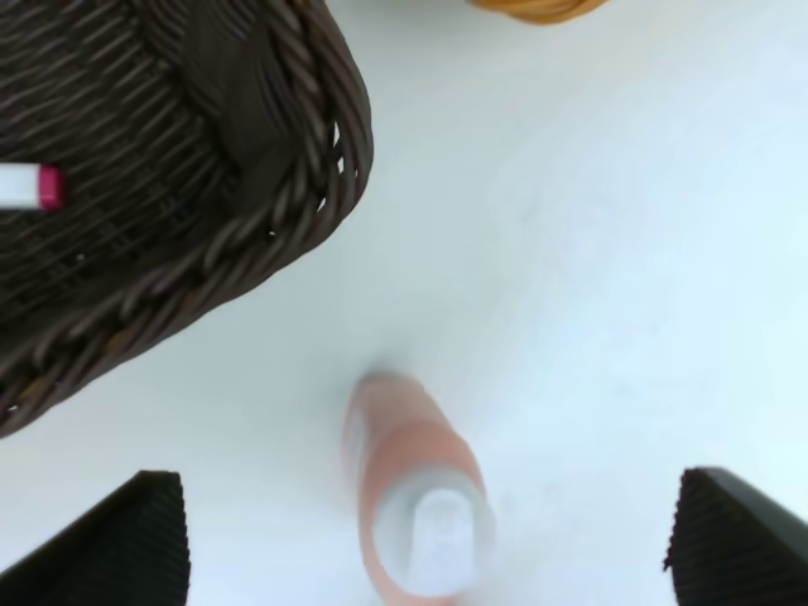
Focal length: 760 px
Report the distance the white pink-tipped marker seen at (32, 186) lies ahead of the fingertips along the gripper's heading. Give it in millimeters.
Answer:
134
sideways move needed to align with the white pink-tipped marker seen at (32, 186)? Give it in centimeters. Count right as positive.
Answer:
-12.0
